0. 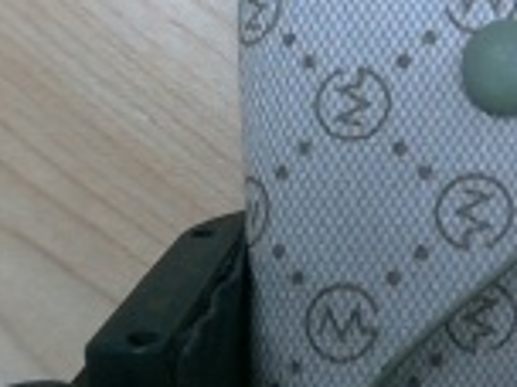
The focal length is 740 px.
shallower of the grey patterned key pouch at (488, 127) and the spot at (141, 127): the grey patterned key pouch at (488, 127)
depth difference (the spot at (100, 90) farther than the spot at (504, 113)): 0.058 metres
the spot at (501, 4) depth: 0.069 metres
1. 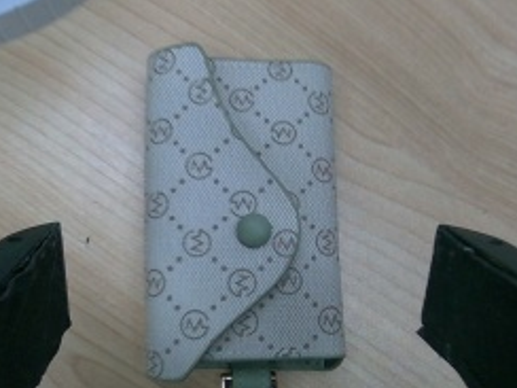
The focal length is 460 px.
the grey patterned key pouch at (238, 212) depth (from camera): 0.140 metres
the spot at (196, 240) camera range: 0.137 metres
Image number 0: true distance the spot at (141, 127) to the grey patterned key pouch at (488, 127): 0.068 metres
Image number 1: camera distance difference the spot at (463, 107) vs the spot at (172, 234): 0.053 metres
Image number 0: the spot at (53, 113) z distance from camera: 0.128 metres
